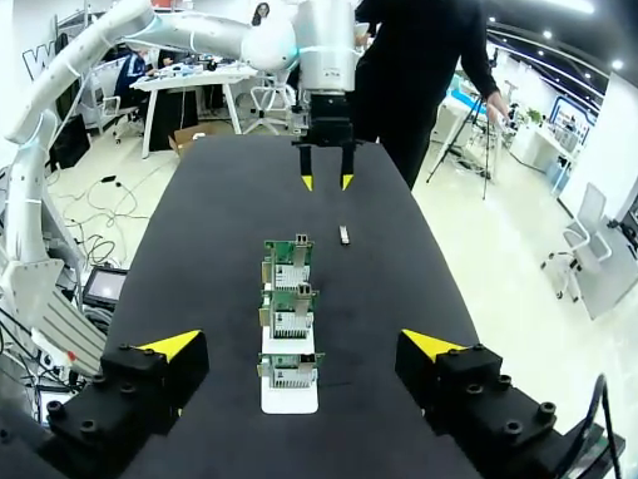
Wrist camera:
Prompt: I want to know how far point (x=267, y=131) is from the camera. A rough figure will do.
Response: Approximately 2.5 meters

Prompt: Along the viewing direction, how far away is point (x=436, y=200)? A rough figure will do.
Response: Approximately 2.2 meters

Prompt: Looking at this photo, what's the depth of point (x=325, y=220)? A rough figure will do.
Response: Approximately 0.6 meters

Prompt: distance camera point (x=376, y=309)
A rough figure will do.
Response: Approximately 0.4 meters

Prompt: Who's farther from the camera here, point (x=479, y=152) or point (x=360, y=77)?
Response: Point (x=479, y=152)

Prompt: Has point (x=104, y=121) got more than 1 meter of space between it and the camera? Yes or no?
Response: Yes

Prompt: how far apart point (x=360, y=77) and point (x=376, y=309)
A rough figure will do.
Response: Approximately 0.9 meters

